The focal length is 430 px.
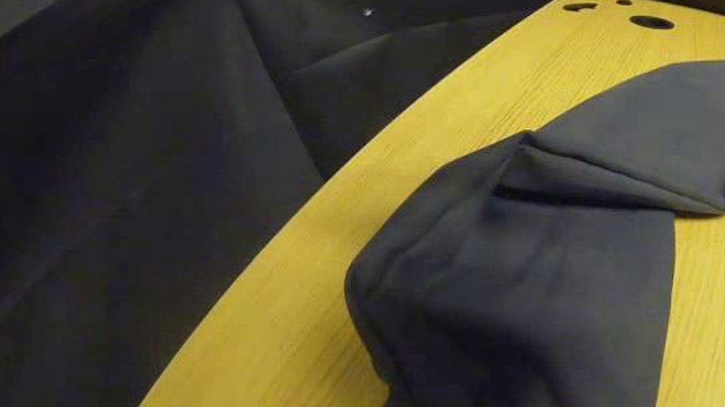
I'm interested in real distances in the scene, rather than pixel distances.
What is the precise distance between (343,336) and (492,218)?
0.300 ft

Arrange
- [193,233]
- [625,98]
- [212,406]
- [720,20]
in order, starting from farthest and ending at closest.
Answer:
[193,233], [720,20], [625,98], [212,406]

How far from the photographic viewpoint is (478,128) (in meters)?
0.27

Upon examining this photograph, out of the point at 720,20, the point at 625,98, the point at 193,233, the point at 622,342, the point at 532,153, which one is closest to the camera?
the point at 622,342

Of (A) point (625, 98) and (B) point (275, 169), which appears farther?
(B) point (275, 169)

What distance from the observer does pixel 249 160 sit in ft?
2.00

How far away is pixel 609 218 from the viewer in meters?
0.17

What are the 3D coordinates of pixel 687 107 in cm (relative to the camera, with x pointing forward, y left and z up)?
(21.7, -20.8, 8.4)

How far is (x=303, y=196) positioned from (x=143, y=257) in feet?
0.89

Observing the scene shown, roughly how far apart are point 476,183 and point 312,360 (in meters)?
0.12

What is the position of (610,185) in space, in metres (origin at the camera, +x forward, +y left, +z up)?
(0.173, -0.114, 0.012)

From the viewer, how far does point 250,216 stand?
64.1 cm

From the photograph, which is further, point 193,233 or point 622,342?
point 193,233

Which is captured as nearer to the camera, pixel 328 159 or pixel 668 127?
pixel 668 127

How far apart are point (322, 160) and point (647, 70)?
477mm

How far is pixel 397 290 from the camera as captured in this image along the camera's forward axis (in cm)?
17.2

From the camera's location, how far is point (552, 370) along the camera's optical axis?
0.405ft

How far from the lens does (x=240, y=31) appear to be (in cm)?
52.6

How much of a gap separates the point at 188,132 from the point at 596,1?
58.5cm

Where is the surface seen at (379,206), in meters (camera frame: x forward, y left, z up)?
(0.231, -0.009, -0.002)

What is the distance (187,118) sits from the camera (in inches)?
21.20

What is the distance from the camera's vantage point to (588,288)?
0.480 ft
